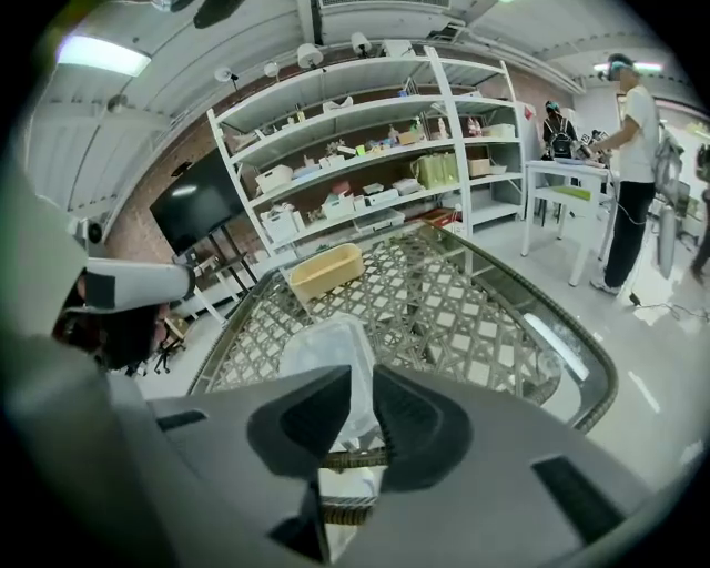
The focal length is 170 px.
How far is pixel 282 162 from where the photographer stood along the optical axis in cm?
151.8

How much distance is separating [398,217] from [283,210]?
995 millimetres

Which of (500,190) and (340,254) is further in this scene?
(500,190)

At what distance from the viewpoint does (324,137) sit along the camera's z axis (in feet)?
4.69

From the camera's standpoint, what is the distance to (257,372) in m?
0.24

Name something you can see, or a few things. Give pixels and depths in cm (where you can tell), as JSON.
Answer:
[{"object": "container", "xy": [332, 344]}, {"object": "tan tub", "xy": [325, 271], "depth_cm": 32.8}]

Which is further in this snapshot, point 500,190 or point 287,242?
point 500,190

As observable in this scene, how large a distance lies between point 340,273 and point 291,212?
51.14 inches

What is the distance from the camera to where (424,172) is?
1.32 m

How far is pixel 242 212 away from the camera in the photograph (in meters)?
1.38

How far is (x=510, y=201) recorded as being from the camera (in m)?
1.73

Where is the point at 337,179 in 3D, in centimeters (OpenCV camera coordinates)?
(-28.0, -121.4, 171.3)

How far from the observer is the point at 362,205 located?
137.4cm

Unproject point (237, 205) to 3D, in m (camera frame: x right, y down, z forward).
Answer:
(-1.214, -0.784, 1.333)

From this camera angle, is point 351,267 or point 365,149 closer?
point 351,267

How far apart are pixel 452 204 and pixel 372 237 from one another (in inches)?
82.05

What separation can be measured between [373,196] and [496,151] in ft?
6.71

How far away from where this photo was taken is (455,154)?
1.22 meters
